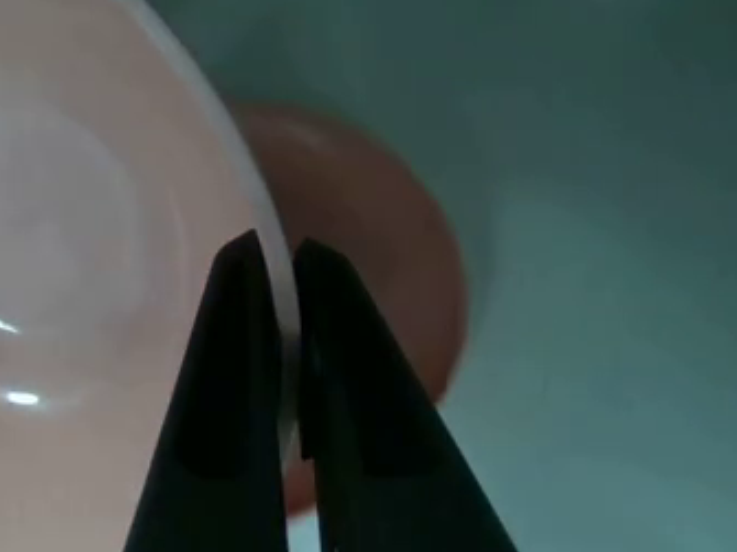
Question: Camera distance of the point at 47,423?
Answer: 0.163 metres

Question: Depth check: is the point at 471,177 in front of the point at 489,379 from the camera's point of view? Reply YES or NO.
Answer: NO

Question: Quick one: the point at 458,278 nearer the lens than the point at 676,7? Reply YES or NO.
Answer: YES

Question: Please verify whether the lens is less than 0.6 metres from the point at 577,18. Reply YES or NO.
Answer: YES

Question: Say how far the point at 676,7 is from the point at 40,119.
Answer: 0.235 metres

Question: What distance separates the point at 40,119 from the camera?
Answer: 0.148 metres

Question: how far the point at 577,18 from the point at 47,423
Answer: 0.234 metres

